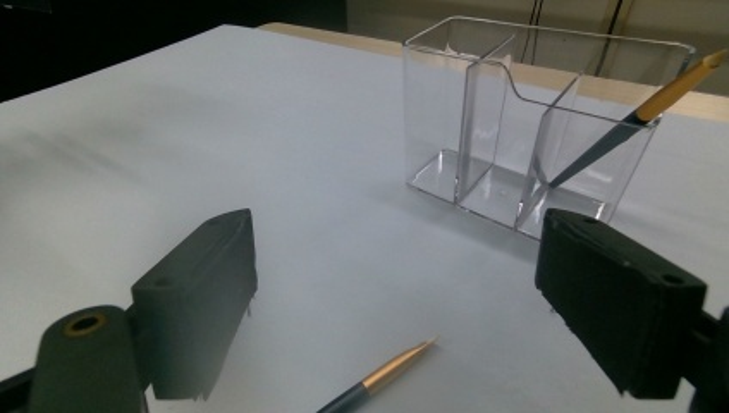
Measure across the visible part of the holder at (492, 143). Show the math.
Physical size ≈ 11.9 cm
Edge pixels: (526, 235), (551, 30)
Size in pixels = √((551 − 526)² + (235 − 30)²) = 207 px
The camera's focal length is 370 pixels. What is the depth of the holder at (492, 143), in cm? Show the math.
Distance = focal length × physical size ÷ size in pixels = 370 × 11.9 ÷ 207 = 21.3 cm
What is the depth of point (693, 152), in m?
0.27
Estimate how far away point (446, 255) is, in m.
0.22
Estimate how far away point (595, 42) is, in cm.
19.8
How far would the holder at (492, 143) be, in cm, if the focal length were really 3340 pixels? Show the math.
Distance = focal length × physical size ÷ size in pixels = 3340 × 11.9 ÷ 207 = 192.0 cm
